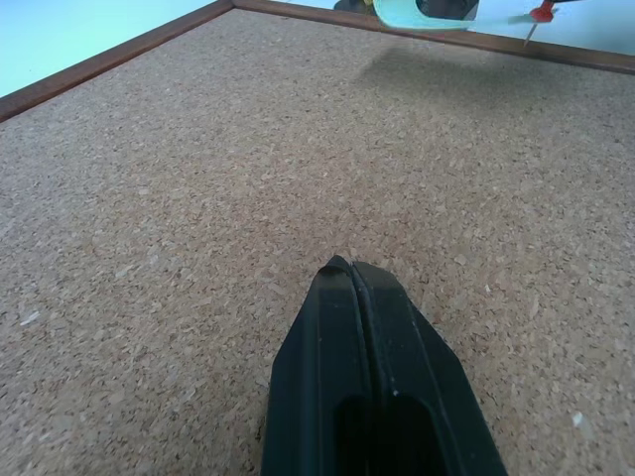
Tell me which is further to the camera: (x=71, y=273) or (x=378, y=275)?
(x=71, y=273)

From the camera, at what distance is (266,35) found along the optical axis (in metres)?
0.23

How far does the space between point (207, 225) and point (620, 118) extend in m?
0.17

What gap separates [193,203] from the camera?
131 mm

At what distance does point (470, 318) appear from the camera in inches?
3.87

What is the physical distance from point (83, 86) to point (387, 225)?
0.568 feet

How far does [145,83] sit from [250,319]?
6.01 inches

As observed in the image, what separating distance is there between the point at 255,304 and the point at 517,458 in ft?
0.22

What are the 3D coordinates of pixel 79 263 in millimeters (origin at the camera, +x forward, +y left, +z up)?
(114, 70, -7)

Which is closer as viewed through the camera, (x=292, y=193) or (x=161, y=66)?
(x=292, y=193)

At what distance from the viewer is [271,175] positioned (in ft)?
0.46

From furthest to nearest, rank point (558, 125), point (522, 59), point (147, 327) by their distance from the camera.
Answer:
point (522, 59), point (558, 125), point (147, 327)

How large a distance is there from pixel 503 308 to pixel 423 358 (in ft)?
0.15

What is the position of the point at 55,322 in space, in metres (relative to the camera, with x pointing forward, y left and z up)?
(0.100, 0.069, -0.022)

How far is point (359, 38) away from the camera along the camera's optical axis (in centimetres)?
22.6

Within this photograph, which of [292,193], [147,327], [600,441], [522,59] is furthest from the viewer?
[522,59]

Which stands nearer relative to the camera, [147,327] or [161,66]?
[147,327]

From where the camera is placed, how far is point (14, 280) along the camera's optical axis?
0.362 ft

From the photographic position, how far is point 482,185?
5.24 inches

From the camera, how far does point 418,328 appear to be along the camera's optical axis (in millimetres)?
73

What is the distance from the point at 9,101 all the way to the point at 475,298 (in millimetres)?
218

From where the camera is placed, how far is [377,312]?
0.08 metres

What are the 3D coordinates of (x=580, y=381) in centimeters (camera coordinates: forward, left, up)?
(8.7, -5.9, -3.2)
